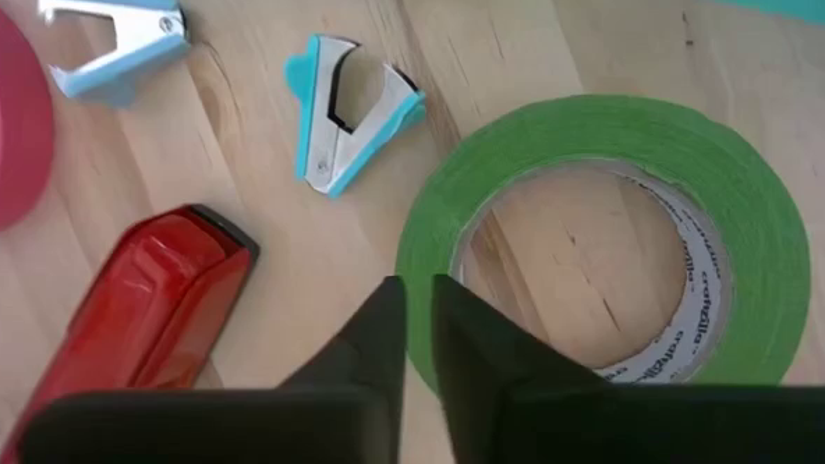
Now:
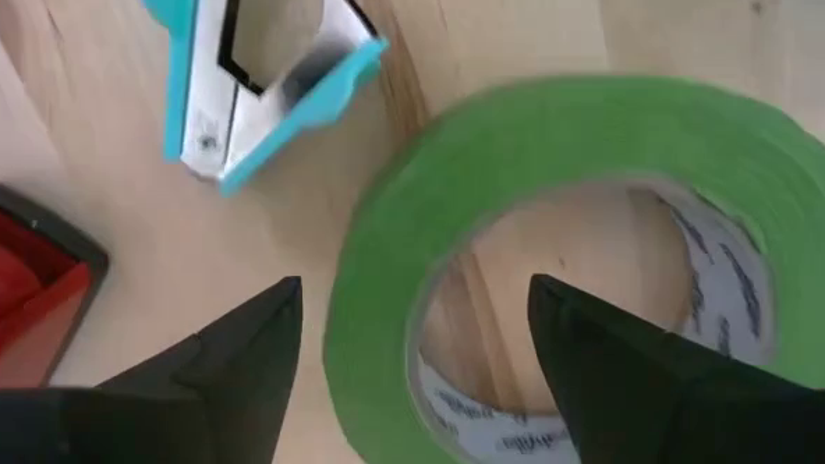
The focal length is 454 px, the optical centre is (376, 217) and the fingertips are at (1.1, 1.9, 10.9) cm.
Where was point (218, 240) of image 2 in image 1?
[327, 230]
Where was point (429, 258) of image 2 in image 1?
[460, 225]
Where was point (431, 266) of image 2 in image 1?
[461, 231]
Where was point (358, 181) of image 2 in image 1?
[416, 185]
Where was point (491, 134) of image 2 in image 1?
[492, 143]
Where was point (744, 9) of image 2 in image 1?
[681, 45]
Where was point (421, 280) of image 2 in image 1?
[455, 240]
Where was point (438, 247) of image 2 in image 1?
[465, 217]
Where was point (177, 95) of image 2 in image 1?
[304, 139]
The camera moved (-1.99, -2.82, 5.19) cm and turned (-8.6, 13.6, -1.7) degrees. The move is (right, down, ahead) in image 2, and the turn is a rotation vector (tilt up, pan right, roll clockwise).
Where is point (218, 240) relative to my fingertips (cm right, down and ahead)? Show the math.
In image 1: (327, 230)
Lens distortion: small
Corrected for the turn = (327, 230) rotated by (8.6, -13.6, 1.7) degrees = (213, 157)
Shift in y = 157 - 240 = -83 px
Pixels from centre = 157 - 217 = -60 px
Depth = (focal length × move down - pixels from centre × move ahead) / shift = (454 × (-2.82) - (-60) × 5.19) / (-83) = (-1280.28 - (-311.4)) / (-83) = -968.88 / (-83) = 11.7 cm
Right of the camera = (x - centre x) × depth / focal length = (218 - 376) × 11.7 / 454 = -4.1 cm
Down from the camera = (y - centre y) × depth / focal length = (240 - 217) × 11.7 / 454 = 0.6 cm
From the fingertips = (right, down, depth) - fingertips = (-4.1, 0.6, 11.7) - (1.1, 1.9, 10.9) = (-5.2, -1.3, 0.8) cm
Would the fingertips close on that exact spot? no
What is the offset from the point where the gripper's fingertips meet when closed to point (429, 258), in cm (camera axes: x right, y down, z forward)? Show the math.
In image 1: (460, 225)
Lens distortion: small
Corrected for the turn = (460, 225) rotated by (8.6, -13.6, 1.7) degrees = (352, 157)
Shift in y = 157 - 258 = -101 px
Pixels from centre = 157 - 217 = -60 px
Depth = (focal length × move down - pixels from centre × move ahead) / shift = (454 × (-2.82) - (-60) × 5.19) / (-101) = (-1280.28 - (-311.4)) / (-101) = -968.88 / (-101) = 9.6 cm
Right of the camera = (x - centre x) × depth / focal length = (429 - 376) × 9.6 / 454 = 1.1 cm
Down from the camera = (y - centre y) × depth / focal length = (258 - 217) × 9.6 / 454 = 0.9 cm
From the fingertips = (right, down, depth) - fingertips = (1.1, 0.9, 9.6) - (1.1, 1.9, 10.9) = (0.0, -1.0, -1.3) cm
Would the fingertips close on that exact spot? maybe
